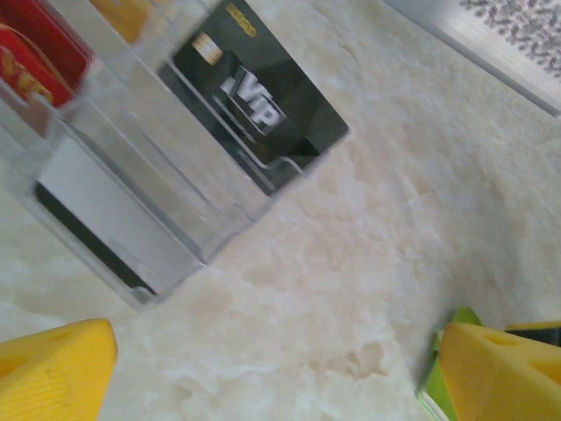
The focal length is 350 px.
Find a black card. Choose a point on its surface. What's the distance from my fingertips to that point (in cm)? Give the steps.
Where the fingertips would meet: pixel (277, 339), depth: about 9.4 cm
Black card: pixel (269, 117), depth: about 16.8 cm
Ahead = object depth - fingertip depth = 16.8 - 9.4 = 7.4 cm
Right of the fingertips: about -0.3 cm
Down from the fingertips: about -8.1 cm
Straight-line distance = sqrt(ahead^2 + right^2 + down^2) = sqrt(7.4^2 + (-0.3)^2 + (-8.1)^2) = 11.0 cm
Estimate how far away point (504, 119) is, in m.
0.535
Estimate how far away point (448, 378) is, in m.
0.091
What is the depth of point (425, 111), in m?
0.419
